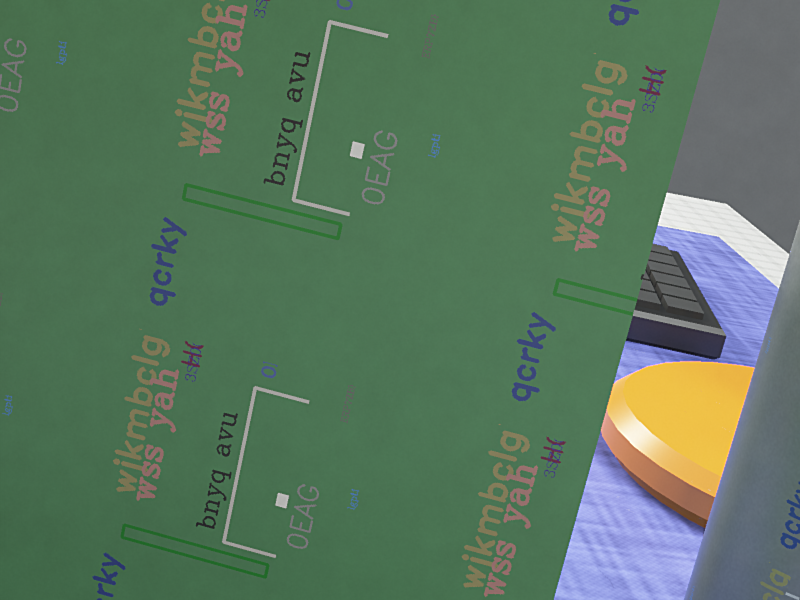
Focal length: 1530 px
Input: What's the distance from my viewpoint to the spot at (187,444)?
[1] 22 cm [2] 16 cm
Output: 1
Input: Does the spot at (761,119) sit beyond the 600 cm mark from the camera?
[1] No [2] Yes
Output: 1
Input: Compare the spot at (780,427) with the spot at (531,462): which one is closer to the camera?
[1] the spot at (780,427) [2] the spot at (531,462)
Output: 2
Input: what is distance of the spot at (758,477) to the camera
[1] 51 cm [2] 78 cm [3] 33 cm
Output: 3
Input: Estimate how far the spot at (187,444) lies from the spot at (645,8) in the physical scene.
[1] 5 cm [2] 9 cm
Output: 2
Input: Not the pixel distance, the real one: how far is the spot at (761,119) from the spot at (780,427)?
[1] 308 cm [2] 169 cm
Output: 1
Input: Let me know the depth of the spot at (645,8).
[1] 33 cm [2] 20 cm
Output: 2
